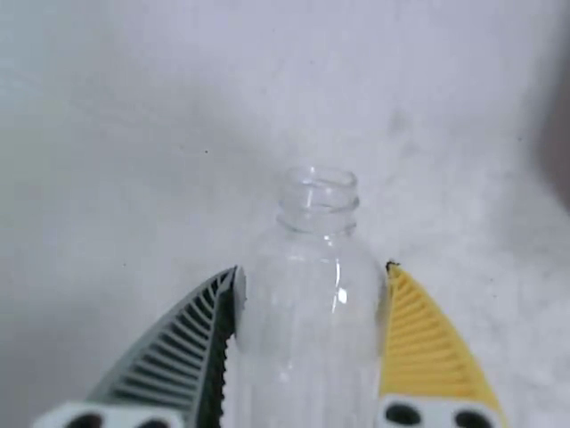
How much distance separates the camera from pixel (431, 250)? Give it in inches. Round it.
approx. 7 in

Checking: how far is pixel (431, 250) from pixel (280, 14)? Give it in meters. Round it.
approx. 0.12 m

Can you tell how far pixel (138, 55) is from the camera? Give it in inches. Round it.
approx. 7 in

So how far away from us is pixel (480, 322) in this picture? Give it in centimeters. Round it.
approx. 18 cm

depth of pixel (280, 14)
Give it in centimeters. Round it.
approx. 17 cm

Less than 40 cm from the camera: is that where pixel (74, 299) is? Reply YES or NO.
YES

